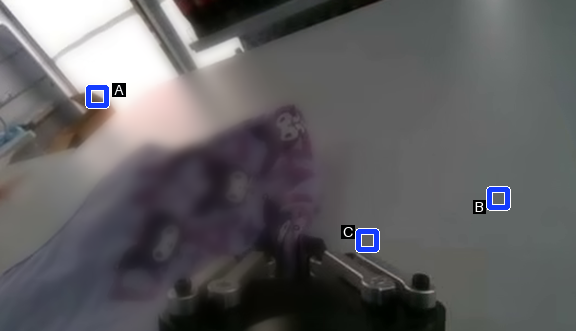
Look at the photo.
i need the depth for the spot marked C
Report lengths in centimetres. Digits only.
20.4
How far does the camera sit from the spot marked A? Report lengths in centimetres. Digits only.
258.4
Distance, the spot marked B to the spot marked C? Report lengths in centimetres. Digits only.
7.1
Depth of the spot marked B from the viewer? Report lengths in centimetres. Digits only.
18.7
